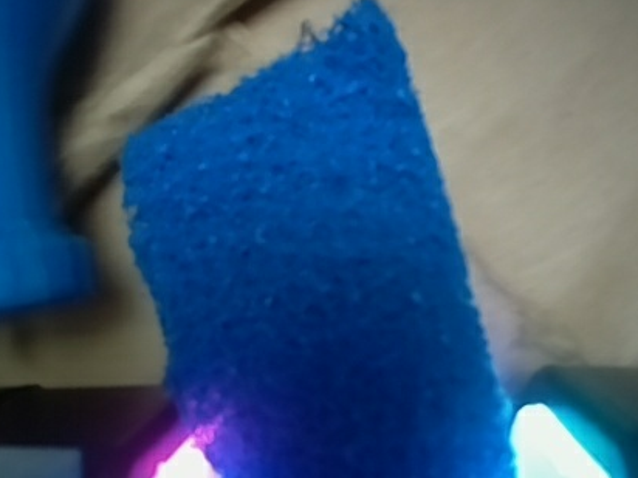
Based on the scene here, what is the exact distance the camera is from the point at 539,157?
0.061 metres

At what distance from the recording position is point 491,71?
0.203ft

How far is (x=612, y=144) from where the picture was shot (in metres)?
0.061

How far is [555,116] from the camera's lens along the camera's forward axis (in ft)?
0.201

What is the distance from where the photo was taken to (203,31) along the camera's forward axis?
0.063m

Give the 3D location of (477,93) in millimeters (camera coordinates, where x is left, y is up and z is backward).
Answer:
(-19, 18, -62)

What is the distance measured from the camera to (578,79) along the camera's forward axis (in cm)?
6.1

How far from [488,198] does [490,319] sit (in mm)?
15

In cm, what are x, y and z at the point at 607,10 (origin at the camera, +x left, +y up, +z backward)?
(-3.7, 3.0, -6.2)

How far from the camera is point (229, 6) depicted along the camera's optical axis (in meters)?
0.063

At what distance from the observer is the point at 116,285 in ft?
0.214

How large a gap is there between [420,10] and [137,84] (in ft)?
0.119

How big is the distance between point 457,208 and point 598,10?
0.105 ft

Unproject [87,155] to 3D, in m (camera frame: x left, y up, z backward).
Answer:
(0.028, 0.010, -0.063)

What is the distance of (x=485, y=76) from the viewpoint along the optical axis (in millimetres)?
62

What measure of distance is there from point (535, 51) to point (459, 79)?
11 mm
